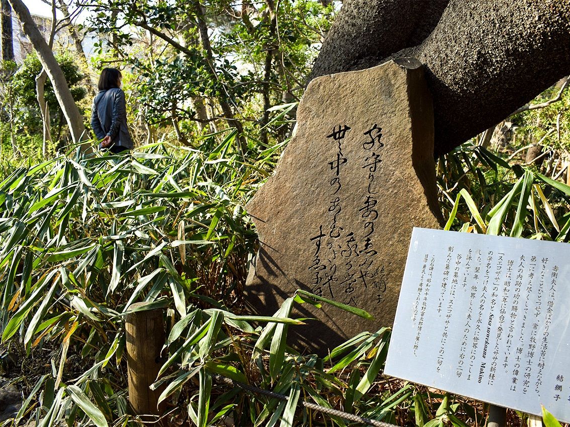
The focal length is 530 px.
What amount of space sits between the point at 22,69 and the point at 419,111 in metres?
10.6

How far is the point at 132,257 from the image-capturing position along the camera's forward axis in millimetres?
2374

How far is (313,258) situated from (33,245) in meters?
1.38

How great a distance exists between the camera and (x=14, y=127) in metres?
9.93

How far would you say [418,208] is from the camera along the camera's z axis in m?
2.11

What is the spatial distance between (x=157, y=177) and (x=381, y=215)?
129cm

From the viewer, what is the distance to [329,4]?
642 centimetres

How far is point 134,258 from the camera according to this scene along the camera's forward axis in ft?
7.75

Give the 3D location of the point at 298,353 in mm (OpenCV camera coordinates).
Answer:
(52, 555, 2119)

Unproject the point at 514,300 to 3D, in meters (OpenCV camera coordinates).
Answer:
(0.64, 0.24, 1.47)

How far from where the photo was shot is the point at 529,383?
1.36m

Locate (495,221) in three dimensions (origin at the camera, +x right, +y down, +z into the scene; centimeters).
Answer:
(76, 3, 192)

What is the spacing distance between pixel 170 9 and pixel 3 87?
8228mm

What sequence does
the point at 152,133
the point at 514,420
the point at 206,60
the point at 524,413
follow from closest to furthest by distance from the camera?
the point at 524,413, the point at 514,420, the point at 206,60, the point at 152,133

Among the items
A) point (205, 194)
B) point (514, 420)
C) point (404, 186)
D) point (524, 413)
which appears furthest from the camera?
point (205, 194)

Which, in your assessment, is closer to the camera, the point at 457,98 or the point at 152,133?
the point at 457,98

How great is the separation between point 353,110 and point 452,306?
1.02 meters

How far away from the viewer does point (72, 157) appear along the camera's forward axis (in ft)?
11.1

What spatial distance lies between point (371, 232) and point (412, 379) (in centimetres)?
79

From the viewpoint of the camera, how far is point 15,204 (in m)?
2.88

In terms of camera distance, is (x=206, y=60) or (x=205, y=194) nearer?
(x=205, y=194)

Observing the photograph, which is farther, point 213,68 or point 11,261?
point 213,68

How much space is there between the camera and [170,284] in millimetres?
2060
